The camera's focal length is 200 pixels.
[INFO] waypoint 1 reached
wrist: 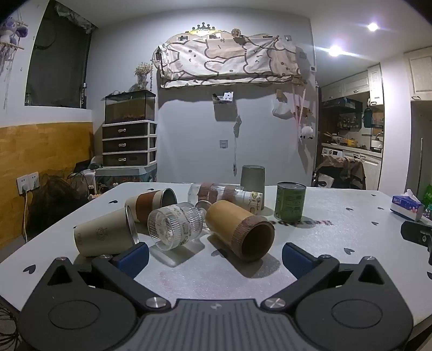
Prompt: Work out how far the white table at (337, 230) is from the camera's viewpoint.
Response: about 0.42 metres

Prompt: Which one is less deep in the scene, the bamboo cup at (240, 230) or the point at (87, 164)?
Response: the bamboo cup at (240, 230)

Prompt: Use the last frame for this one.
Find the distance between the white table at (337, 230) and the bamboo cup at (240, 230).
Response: about 0.28 metres

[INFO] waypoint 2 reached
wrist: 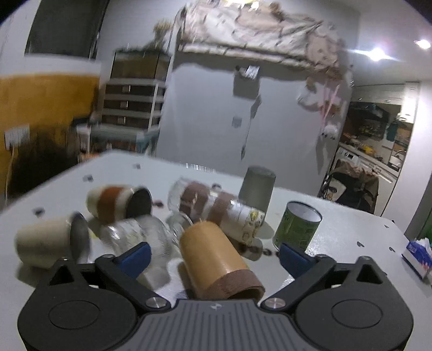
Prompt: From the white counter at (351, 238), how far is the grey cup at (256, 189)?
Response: about 0.32 metres

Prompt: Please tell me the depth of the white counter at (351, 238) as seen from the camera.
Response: about 0.45 metres

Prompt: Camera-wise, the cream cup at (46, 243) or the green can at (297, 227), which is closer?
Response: the cream cup

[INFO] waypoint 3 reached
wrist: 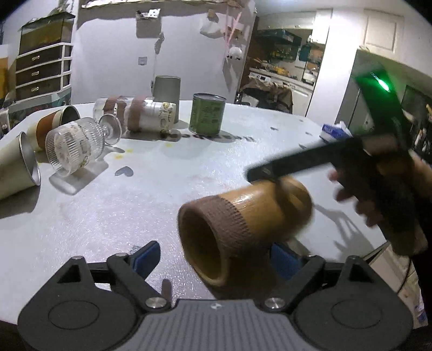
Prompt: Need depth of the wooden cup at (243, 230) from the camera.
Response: about 0.13 metres

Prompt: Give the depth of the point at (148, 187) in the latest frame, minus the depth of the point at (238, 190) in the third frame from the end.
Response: -0.21 metres

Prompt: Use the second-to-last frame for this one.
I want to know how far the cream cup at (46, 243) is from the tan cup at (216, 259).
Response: about 0.21 metres

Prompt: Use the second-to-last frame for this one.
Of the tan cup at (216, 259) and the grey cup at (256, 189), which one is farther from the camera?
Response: the grey cup

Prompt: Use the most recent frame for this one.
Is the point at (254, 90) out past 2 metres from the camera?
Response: no

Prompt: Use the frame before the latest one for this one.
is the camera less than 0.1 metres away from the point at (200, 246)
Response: no

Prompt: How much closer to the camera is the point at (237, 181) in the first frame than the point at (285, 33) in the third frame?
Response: 0.68 metres

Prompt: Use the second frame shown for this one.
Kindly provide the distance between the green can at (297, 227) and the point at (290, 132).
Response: about 0.97 metres

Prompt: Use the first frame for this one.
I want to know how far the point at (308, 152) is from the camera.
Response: about 1.32 metres

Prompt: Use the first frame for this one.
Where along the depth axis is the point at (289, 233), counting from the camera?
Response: about 0.41 metres

